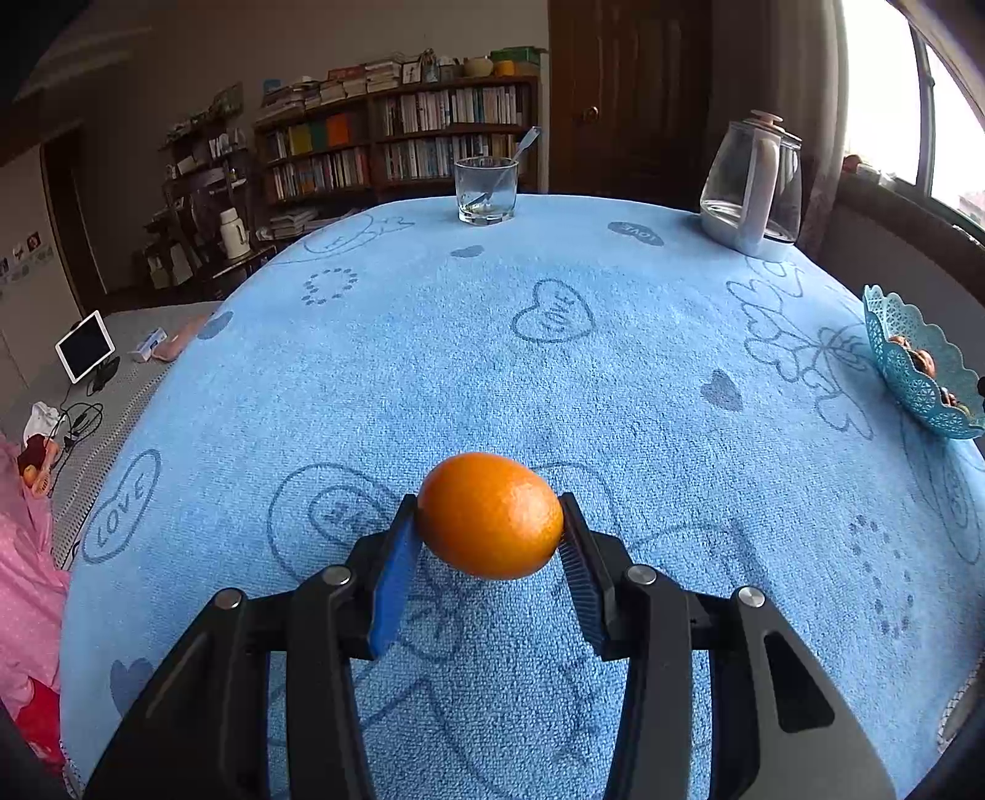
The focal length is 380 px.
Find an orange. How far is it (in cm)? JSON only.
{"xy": [490, 517], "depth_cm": 9.4}
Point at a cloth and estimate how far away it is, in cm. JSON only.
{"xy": [713, 409], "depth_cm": 18.8}
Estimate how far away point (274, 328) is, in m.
0.24
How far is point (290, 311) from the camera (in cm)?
25.9
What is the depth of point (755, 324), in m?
0.25
